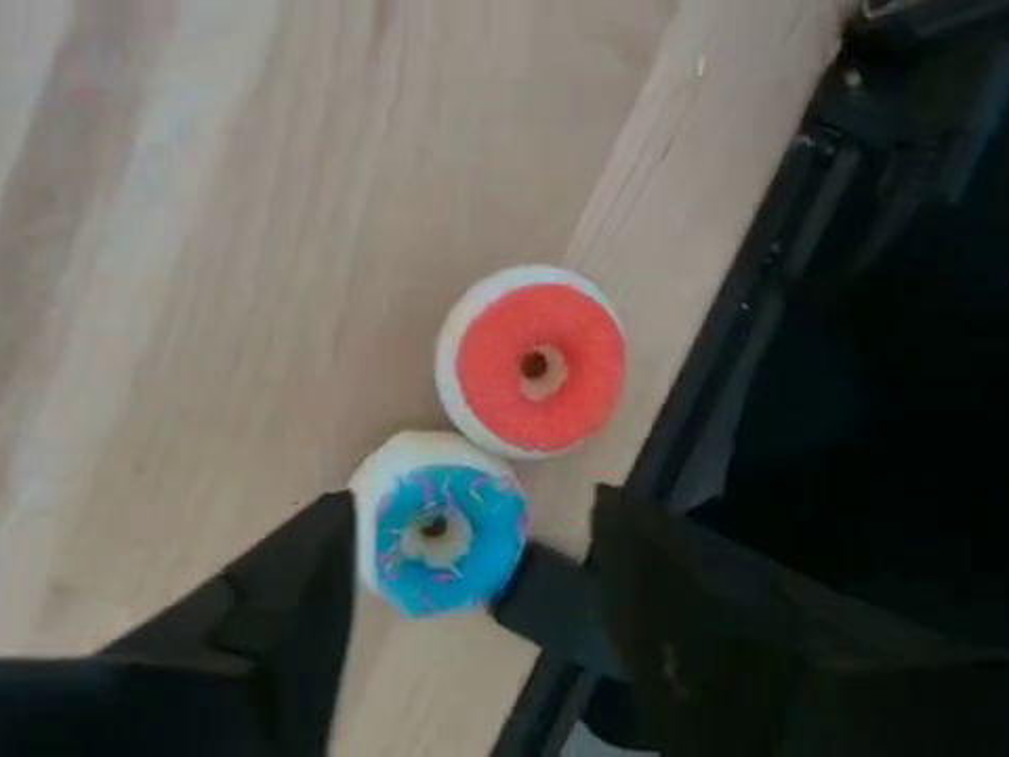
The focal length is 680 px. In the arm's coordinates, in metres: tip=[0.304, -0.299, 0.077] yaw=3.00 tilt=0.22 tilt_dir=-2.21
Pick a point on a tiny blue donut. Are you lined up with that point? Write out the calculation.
Tiny blue donut: pixel (438, 497)
Spot straight below the gripper: (411, 410)
Error right in the picture ≈ 0.005 m
Error up in the picture ≈ -0.019 m
Picture right, in the arm's axes = (cos(yaw), sin(yaw)) = (cos(3.00), sin(3.00)) = (-0.990, 0.141)
Picture up, in the arm's axes = (-sin(yaw), cos(yaw)) = (-0.141, -0.990)
Move = error right × picture right + error up × picture up = 0.005 × (-0.990, 0.141) + (-0.019) × (-0.141, -0.990) = (-0.002, 0.020) m
New position = tip + move = (0.304, -0.299) + (-0.002, 0.020) = (0.302, -0.279) m
Length of the move = √((-0.002)² + 0.020²) = 0.02010 m
Lined up (within 0.02 m)? 0.02010 ≥ 0.02, so no
